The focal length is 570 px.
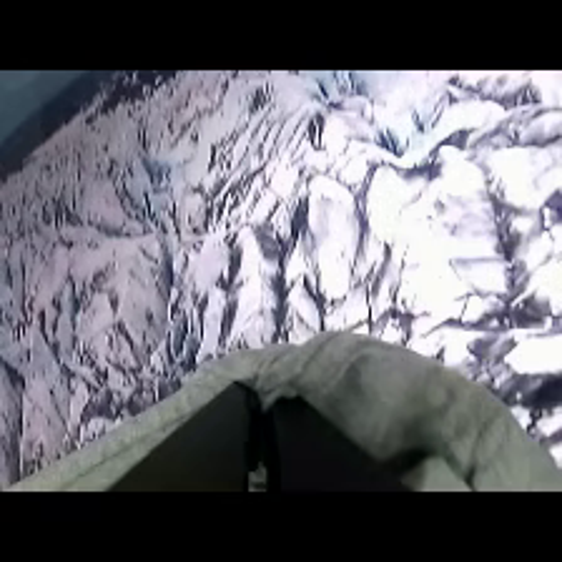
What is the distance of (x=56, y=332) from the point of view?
38.8cm

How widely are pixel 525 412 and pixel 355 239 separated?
0.355 feet

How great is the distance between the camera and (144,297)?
350 millimetres

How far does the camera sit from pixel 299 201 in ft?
0.981

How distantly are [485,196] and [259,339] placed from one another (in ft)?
0.425

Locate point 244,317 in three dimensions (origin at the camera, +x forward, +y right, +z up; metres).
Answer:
(0.313, 0.000, -0.003)

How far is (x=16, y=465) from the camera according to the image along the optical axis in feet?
1.313

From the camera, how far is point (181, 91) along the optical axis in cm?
34.5

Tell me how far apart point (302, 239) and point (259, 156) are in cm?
5.4

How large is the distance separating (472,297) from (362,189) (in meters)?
0.074

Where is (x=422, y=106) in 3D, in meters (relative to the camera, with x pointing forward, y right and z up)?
(0.269, 0.083, 0.096)

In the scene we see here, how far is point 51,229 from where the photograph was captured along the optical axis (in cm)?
39.8

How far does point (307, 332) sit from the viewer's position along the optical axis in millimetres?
293

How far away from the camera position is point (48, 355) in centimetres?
39.0

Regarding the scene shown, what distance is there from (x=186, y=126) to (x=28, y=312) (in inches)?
6.78

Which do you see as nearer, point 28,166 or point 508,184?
point 508,184

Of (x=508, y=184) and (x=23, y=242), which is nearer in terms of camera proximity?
(x=508, y=184)

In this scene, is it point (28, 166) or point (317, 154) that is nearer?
point (317, 154)

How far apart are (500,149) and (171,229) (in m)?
0.180

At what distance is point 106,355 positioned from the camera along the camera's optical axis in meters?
0.363

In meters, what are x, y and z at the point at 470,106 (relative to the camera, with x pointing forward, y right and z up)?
(0.259, 0.101, 0.092)
